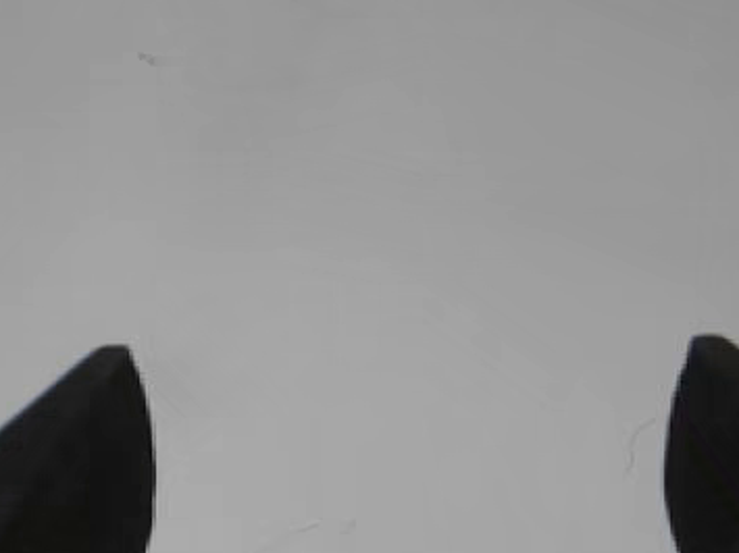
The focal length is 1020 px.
**Which is at a greater distance from the camera, the spot at (585,427) or the spot at (421,132)?**
spot at (421,132)

**Please report the distance between the lens and the spot at (473,28). (Unit: metres) A rough figure will do. Leave out the unit.**
0.46

**If I'm looking through this camera, how far away is the spot at (679,107) (metres)? A rough figure will do. Leave out the unit.**
0.43

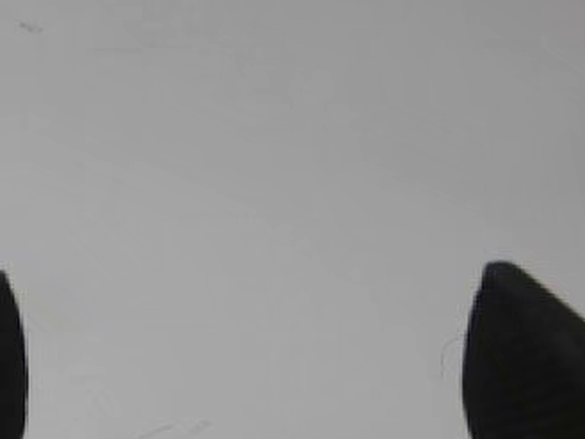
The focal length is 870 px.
**Which is at a greater distance from the camera, the spot at (221,411) or the spot at (333,29)?**
spot at (333,29)

**Please report the distance between the lens and the spot at (390,196). (Unit: metres) A rough figure will do. Leave out the unit.**
0.39

**If I'm looking through this camera, how far away is the spot at (107,75) (metres)? A rough figure will do. Leave out the unit.**
0.42

